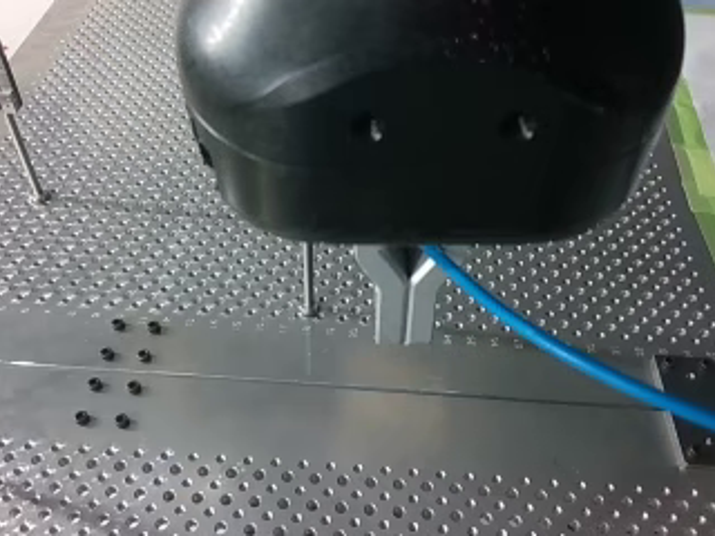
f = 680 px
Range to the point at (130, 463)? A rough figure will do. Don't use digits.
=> Forty-eight centimetres
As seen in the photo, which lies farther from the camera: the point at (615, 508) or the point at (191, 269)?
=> The point at (191, 269)
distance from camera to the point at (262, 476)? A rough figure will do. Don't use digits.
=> Forty-nine centimetres
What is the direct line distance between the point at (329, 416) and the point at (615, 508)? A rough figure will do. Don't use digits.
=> Twenty-one centimetres
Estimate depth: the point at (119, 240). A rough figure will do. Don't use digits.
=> Sixty-four centimetres
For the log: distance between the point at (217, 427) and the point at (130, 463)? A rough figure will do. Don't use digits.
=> Seven centimetres
